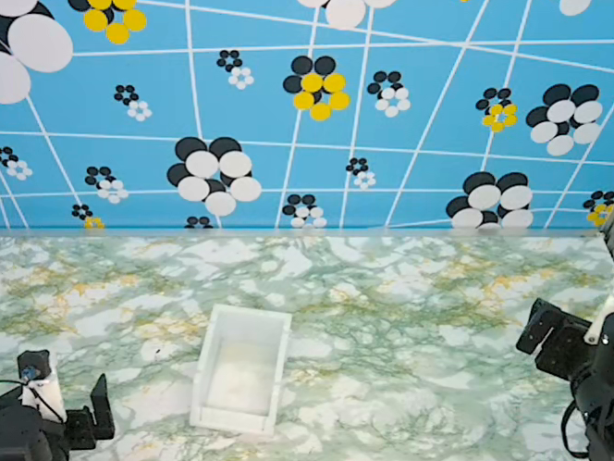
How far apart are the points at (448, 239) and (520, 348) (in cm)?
46.1
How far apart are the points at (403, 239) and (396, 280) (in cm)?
9.5
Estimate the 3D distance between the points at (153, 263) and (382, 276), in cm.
39.5
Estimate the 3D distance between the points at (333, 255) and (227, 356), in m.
0.278
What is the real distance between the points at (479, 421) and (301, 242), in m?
0.429
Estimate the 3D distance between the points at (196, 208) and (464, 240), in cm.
48.5
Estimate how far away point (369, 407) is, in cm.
100.2
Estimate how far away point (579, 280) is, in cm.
115.3
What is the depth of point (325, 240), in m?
1.222
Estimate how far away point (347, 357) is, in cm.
105.8
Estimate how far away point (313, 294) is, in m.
1.137
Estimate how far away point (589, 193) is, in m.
1.195
